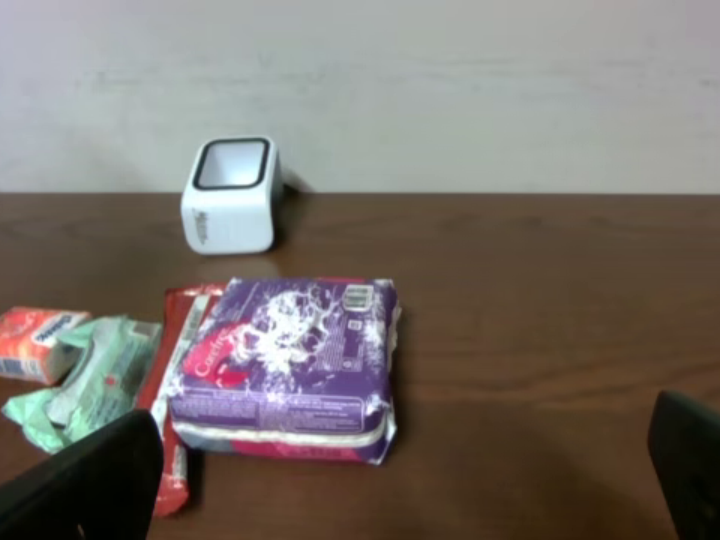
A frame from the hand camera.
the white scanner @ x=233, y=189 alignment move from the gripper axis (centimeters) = left: 15.5; down: 5.3
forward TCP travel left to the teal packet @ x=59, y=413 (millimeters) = 137
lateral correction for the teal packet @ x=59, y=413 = left
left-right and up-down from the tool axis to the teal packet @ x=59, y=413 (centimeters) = left: 18.6; down: 11.3
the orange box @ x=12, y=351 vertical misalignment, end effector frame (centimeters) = down: 11.9
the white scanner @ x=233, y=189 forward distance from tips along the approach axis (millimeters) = 380
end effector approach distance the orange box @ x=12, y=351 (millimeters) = 204
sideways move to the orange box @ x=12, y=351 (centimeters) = left: 26.3
